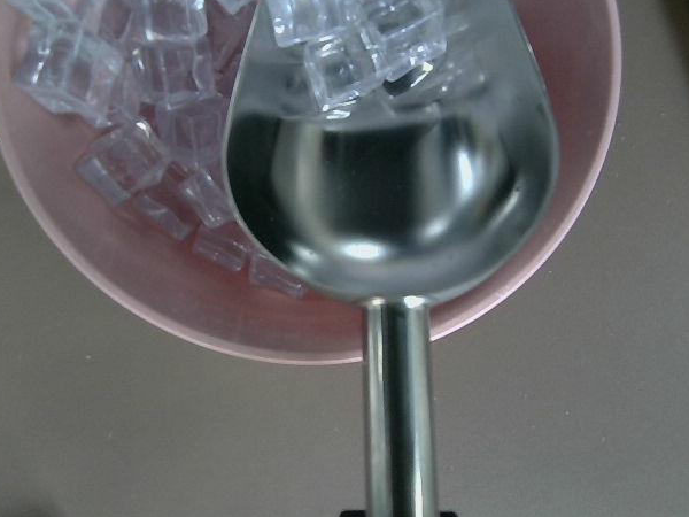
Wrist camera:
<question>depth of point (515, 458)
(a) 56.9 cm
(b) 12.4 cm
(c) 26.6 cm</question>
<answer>c</answer>
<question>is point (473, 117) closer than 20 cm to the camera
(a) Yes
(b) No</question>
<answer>a</answer>
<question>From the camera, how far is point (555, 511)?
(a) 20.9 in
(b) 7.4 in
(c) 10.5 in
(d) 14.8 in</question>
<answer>c</answer>
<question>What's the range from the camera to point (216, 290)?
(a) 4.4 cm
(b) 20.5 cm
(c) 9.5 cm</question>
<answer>b</answer>
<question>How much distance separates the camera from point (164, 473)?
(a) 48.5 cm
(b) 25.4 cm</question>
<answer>b</answer>
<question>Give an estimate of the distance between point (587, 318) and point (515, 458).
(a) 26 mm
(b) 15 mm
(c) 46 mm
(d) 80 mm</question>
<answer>d</answer>
